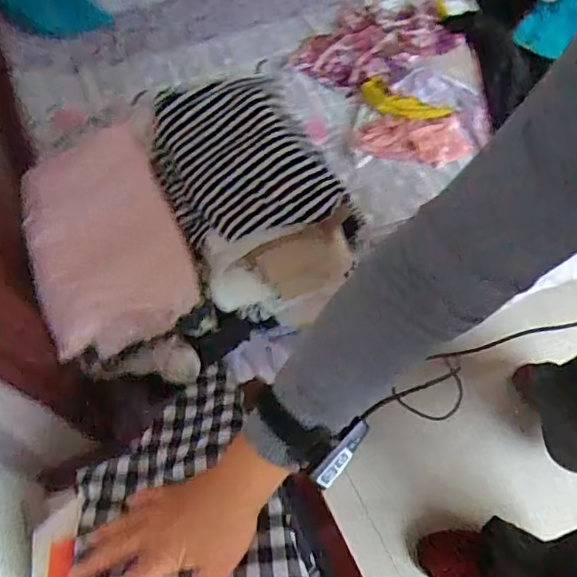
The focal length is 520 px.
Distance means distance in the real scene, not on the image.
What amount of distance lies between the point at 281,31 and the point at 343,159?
64.6 centimetres

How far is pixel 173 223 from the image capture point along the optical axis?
722 millimetres

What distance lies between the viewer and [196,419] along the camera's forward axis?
0.539 m

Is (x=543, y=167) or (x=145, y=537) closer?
(x=543, y=167)

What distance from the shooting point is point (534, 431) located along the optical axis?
1.183 meters

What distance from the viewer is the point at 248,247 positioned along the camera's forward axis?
26.51 inches

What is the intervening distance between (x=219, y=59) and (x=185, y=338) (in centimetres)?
101.1

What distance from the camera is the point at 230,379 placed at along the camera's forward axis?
0.570m

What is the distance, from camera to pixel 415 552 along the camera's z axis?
107.1 centimetres

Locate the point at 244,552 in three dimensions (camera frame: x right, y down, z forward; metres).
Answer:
(-0.035, 0.212, 0.415)

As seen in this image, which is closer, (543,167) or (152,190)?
(543,167)

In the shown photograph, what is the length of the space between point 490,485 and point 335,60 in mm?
1036

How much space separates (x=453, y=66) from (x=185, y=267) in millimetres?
776

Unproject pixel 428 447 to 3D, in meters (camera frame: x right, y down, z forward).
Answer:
(0.325, 0.370, 1.204)

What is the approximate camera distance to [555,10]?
3.896ft

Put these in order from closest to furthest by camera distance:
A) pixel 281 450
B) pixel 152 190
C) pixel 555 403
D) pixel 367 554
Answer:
1. pixel 281 450
2. pixel 152 190
3. pixel 555 403
4. pixel 367 554

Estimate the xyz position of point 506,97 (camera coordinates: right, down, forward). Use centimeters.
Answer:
(51.1, -44.9, 120.9)

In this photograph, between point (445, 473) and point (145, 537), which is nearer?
point (145, 537)

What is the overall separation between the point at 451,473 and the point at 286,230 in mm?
814

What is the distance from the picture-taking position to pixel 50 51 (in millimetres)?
1146

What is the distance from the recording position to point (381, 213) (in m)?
0.974

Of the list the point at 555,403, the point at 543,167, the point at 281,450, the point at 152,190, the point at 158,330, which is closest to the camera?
the point at 543,167

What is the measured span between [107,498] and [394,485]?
2.785ft
